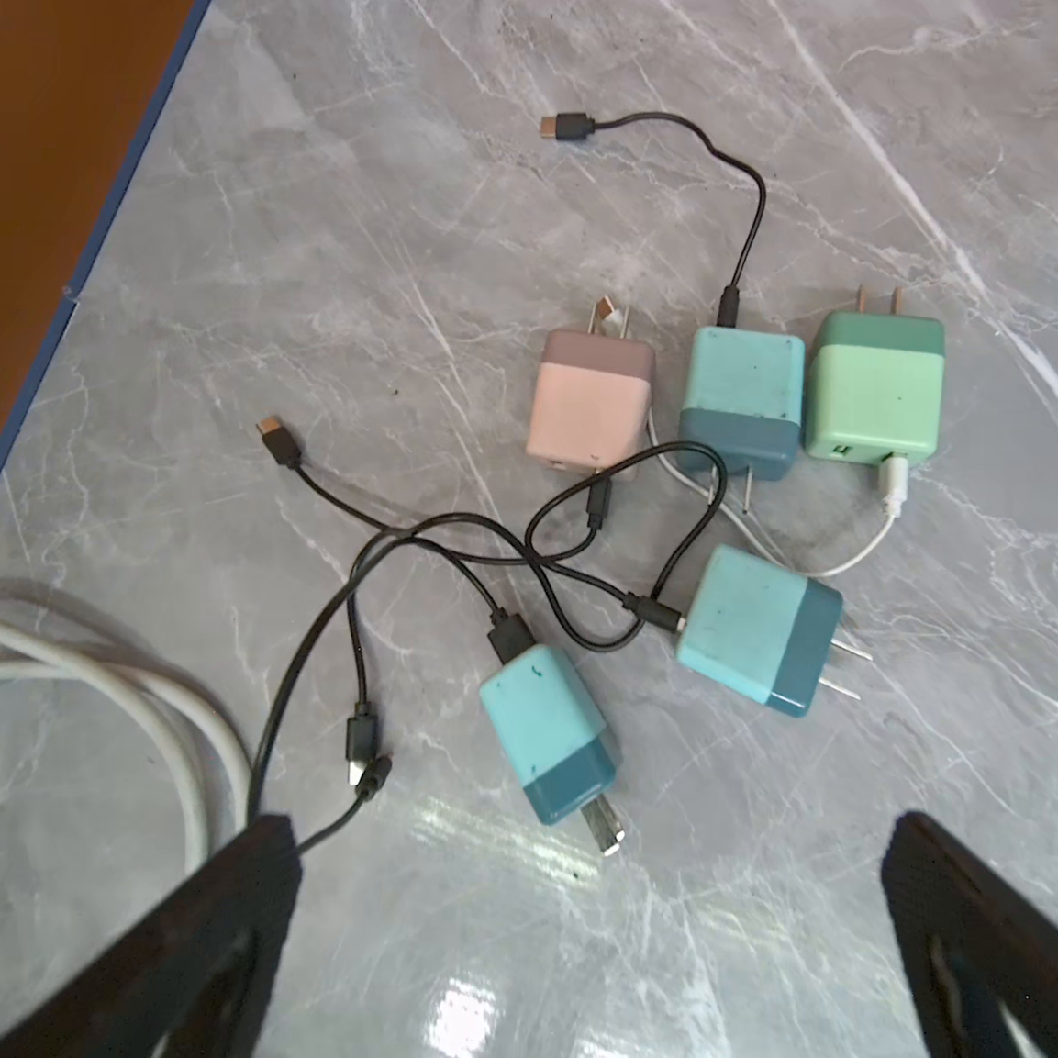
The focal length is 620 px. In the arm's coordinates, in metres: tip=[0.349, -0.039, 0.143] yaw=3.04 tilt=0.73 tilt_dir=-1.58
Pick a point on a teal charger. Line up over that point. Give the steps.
Teal charger: at (758, 631)
Where the gripper would land: (626, 748)
Error right in the picture ≈ 0.044 m
Error up in the picture ≈ 0.036 m
Picture right, in the arm's axes = (cos(yaw), sin(yaw)) = (cos(3.04), sin(3.04)) = (-0.995, 0.101)
Picture up, in the arm's axes = (-sin(yaw), cos(yaw)) = (-0.101, -0.995)
Move = error right * picture right + error up * picture up = 0.044 * (-0.995, 0.101) + 0.036 * (-0.101, -0.995) = (-0.047, -0.031) m
Goal = tip + move = (0.349, -0.039) + (-0.047, -0.031) = (0.302, -0.070) m
Length of the move = sqrt((-0.047)^2 + (-0.031)^2) = 0.056 m
Lined up to begin with (within 0.02 m)? 0.056 >= 0.02, so no
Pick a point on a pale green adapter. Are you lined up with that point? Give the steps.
Pale green adapter: at (874, 383)
Where the gripper would land: (626, 748)
Error right in the picture ≈ 0.089 m
Error up in the picture ≈ 0.114 m
Picture right, in the arm's axes = (cos(yaw), sin(yaw)) = (cos(3.04), sin(3.04)) = (-0.995, 0.101)
Picture up, in the arm's axes = (-sin(yaw), cos(yaw)) = (-0.101, -0.995)
Move = error right * picture right + error up * picture up = 0.089 * (-0.995, 0.101) + 0.114 * (-0.101, -0.995) = (-0.100, -0.104) m
Goal = tip + move = (0.349, -0.039) + (-0.100, -0.104) = (0.249, -0.143) m
Length of the move = sqrt((-0.100)^2 + (-0.104)^2) = 0.144 m
Lined up (within 0.02 m)? 0.144 >= 0.02, so no
